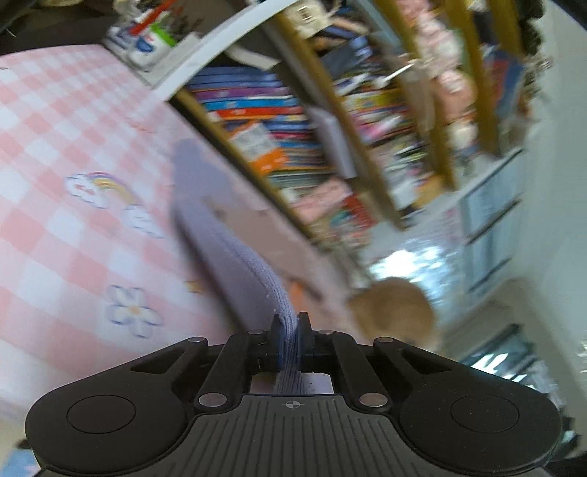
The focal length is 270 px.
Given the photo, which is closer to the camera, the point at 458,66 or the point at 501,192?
the point at 458,66

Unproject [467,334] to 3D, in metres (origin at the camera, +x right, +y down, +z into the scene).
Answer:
(2.460, 1.154, 3.196)

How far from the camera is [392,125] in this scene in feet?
2.457

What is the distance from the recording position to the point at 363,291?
2.768ft

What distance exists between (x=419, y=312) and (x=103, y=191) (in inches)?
32.08

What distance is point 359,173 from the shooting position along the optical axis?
96.7cm

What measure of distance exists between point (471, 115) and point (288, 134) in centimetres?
72.8

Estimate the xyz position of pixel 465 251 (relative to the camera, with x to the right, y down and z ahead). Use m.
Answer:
(1.436, -0.015, 1.976)

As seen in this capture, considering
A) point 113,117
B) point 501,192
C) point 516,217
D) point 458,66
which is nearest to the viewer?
point 113,117

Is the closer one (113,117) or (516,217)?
(113,117)

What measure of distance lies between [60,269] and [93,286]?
2.4 centimetres

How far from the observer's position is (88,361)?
0.101m

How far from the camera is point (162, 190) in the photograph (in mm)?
277

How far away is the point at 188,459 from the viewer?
39mm

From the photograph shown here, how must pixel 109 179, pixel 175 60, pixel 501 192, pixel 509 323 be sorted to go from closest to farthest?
pixel 109 179 < pixel 175 60 < pixel 501 192 < pixel 509 323

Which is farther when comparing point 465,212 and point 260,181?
point 465,212

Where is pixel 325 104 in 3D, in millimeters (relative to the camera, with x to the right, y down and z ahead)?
(91, -435, 711)

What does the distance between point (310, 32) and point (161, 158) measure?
468mm

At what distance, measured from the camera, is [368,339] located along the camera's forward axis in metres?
0.737

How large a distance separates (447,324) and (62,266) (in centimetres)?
389.6

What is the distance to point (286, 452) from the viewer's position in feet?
0.134

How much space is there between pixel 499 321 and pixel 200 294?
4.115 m

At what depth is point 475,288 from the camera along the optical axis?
2654 mm
